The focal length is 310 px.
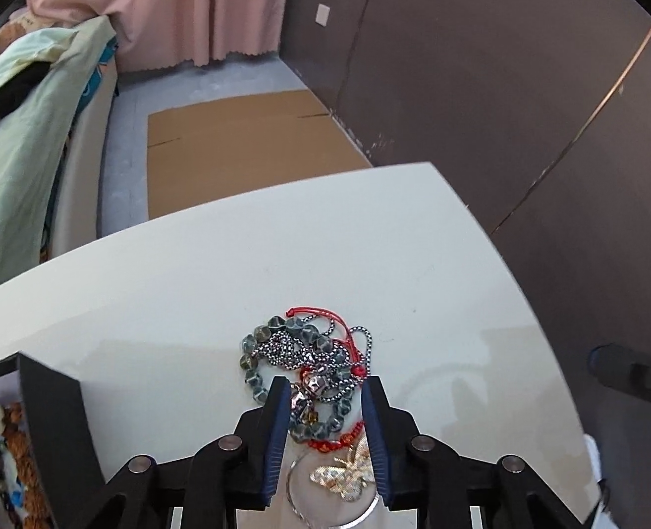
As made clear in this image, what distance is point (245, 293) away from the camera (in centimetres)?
17.6

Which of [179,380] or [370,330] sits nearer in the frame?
[179,380]

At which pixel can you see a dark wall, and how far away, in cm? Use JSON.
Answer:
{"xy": [519, 85], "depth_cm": 42.5}

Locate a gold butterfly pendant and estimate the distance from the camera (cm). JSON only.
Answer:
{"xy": [344, 472], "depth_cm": 13.2}

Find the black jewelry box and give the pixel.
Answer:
(49,407)

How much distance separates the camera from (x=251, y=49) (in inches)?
47.68

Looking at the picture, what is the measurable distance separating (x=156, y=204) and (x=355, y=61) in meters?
0.762

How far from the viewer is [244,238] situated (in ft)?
0.644

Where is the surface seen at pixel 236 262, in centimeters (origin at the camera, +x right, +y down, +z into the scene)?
(-5.6, -0.2, 18.6)

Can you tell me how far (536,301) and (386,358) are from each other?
0.539 m

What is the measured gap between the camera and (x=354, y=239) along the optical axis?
0.692 feet

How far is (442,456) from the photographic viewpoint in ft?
0.210

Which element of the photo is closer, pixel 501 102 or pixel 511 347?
pixel 511 347

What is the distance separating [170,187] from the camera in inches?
30.63

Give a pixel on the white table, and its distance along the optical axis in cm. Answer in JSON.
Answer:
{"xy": [203, 279], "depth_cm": 17.6}

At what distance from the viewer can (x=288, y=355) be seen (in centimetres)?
15.8

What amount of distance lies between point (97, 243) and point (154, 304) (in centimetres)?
7.5

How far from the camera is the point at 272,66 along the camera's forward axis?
1.298m

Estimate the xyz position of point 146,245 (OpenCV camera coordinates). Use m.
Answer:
(-0.120, -0.016, 0.180)

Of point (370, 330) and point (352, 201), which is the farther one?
point (352, 201)

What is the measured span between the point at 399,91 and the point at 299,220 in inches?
28.71
